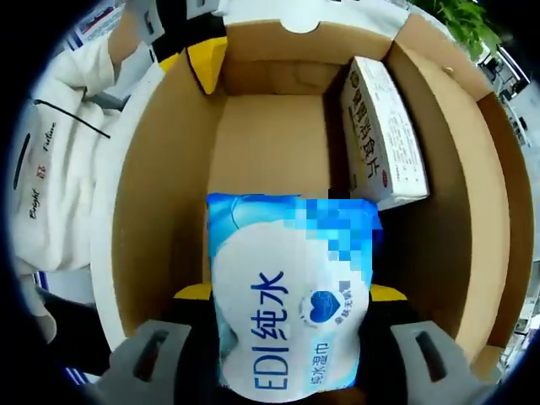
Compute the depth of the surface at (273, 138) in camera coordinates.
15.0 centimetres
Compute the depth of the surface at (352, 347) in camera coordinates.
6.4 centimetres
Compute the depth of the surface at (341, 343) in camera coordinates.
6.3 centimetres
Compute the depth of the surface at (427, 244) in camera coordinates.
7.3 centimetres
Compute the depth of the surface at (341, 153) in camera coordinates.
14.7 centimetres
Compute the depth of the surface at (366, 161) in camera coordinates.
10.4 centimetres
